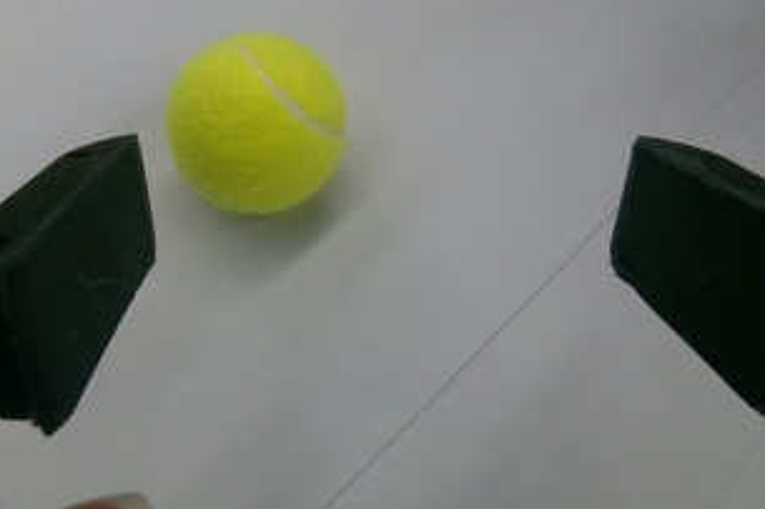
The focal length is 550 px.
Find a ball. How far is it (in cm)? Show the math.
Position in the image: (257, 124)
Edge pixels: (255, 33), (255, 214)
Size in the image = 214 − 33 = 181 px
True size ≈ 6.2 cm
Depth = focal length × true size ÷ size in the image = 550 × 6.2 ÷ 181 = 18.8 cm
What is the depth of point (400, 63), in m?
0.262
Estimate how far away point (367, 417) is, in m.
0.189
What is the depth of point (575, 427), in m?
0.195
